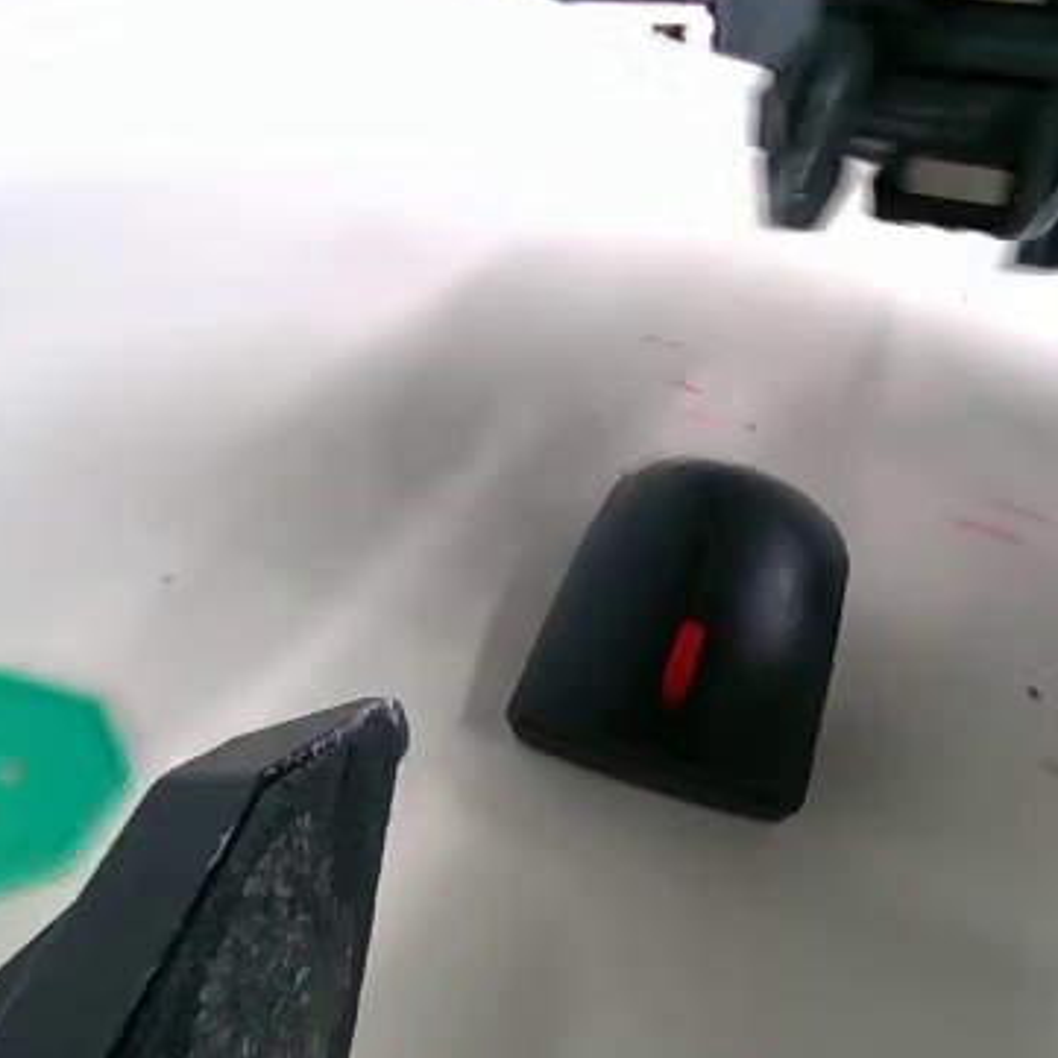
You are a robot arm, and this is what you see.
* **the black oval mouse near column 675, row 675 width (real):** 57 millimeters
